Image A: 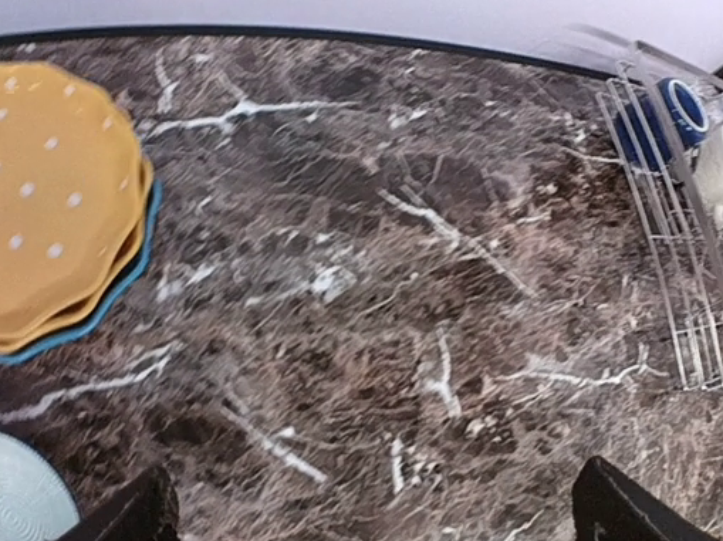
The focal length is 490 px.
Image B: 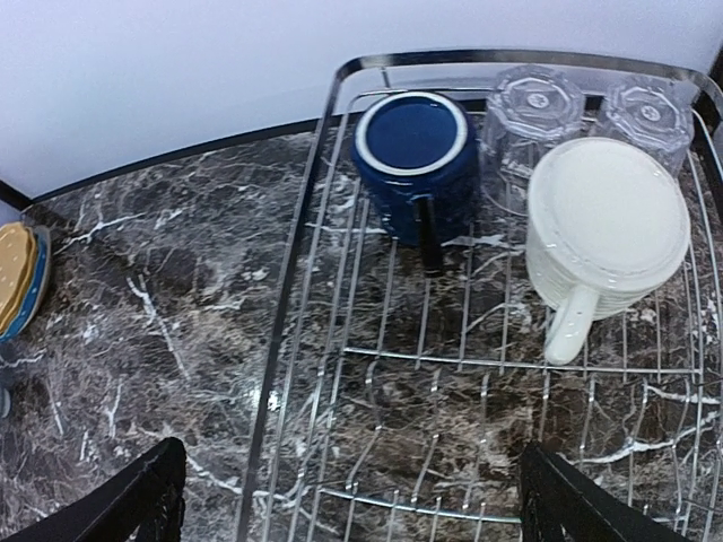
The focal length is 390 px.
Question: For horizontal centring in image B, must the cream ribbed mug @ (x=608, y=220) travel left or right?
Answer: Left.

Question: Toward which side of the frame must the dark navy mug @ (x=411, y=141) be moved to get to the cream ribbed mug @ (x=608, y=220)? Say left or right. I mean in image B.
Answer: Right.

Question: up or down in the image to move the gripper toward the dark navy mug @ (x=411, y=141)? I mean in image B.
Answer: Up.

